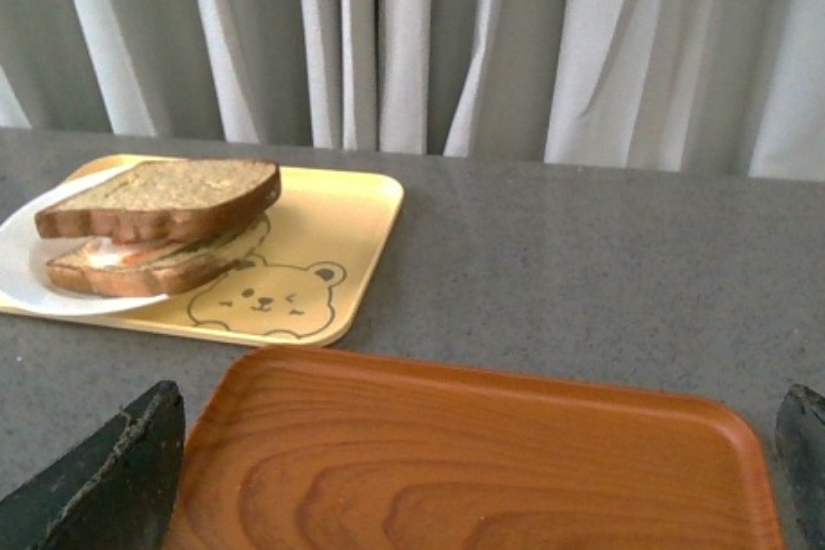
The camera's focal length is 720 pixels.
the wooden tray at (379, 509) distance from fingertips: 29 cm.
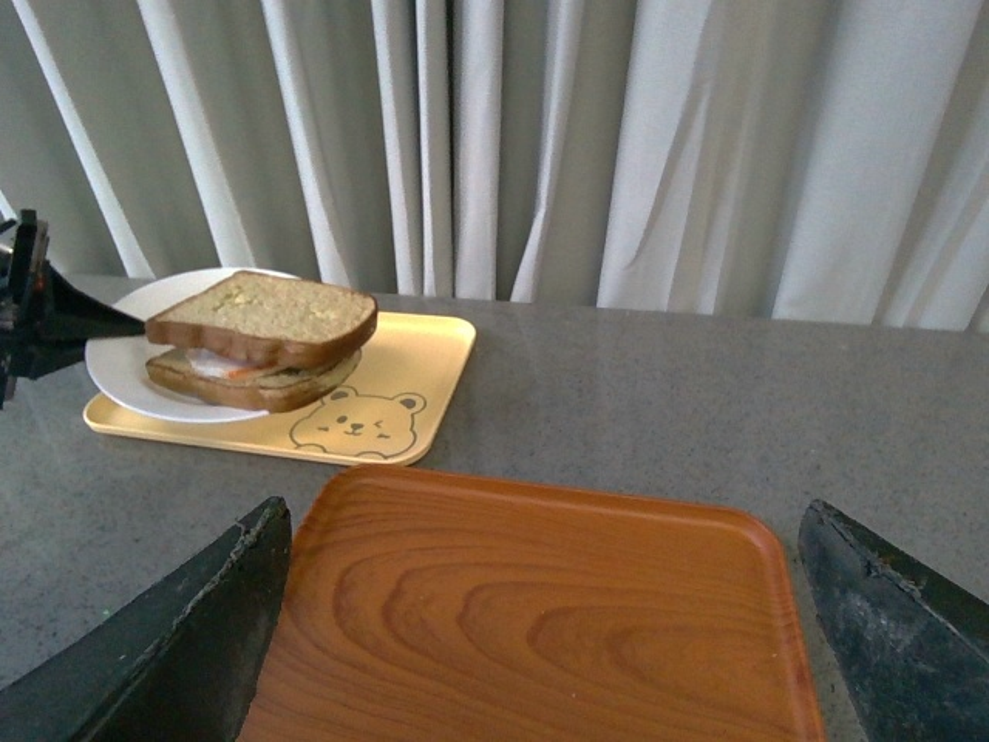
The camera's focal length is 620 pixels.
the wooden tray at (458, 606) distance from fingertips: 29 cm.
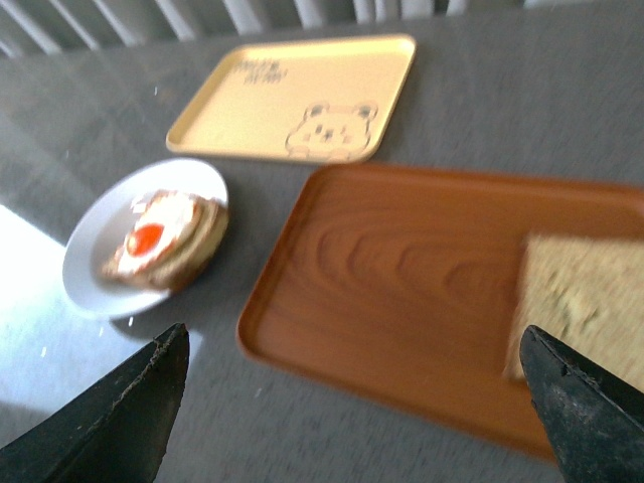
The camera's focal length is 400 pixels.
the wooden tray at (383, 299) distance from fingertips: 24 cm.
